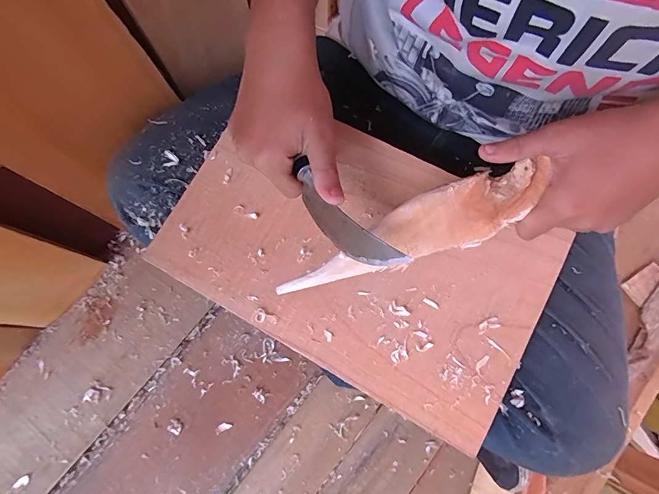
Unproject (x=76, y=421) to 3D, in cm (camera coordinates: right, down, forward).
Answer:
(-33.6, 23.1, 51.5)

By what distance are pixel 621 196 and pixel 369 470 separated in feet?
1.425

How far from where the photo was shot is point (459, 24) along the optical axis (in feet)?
0.934

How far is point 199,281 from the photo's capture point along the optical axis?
0.347 meters

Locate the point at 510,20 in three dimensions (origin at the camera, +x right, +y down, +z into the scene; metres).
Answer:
(0.119, -0.149, 0.255)

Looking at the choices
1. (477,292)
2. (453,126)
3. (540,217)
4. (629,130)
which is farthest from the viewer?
(453,126)

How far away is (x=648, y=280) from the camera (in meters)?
0.553

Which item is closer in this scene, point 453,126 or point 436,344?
point 436,344

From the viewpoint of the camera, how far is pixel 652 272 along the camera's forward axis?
1.824ft

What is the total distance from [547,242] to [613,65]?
13.9 cm

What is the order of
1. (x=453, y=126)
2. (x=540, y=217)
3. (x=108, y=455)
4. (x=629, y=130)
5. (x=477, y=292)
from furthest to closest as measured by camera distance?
1. (x=108, y=455)
2. (x=453, y=126)
3. (x=477, y=292)
4. (x=540, y=217)
5. (x=629, y=130)

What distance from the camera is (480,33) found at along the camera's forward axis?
0.279 meters

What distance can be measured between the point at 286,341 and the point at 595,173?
0.265 metres

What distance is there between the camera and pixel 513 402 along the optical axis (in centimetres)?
32.6

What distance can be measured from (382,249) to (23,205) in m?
0.421

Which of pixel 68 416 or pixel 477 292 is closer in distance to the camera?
pixel 477 292

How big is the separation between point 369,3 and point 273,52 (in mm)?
149

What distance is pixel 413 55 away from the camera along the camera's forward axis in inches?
13.96

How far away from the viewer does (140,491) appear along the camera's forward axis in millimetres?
504

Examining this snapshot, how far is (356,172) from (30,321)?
461mm

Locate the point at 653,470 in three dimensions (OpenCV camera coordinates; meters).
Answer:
(0.372, 0.257, 0.446)

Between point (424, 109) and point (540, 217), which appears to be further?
point (424, 109)

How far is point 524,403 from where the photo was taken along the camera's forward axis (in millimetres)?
323
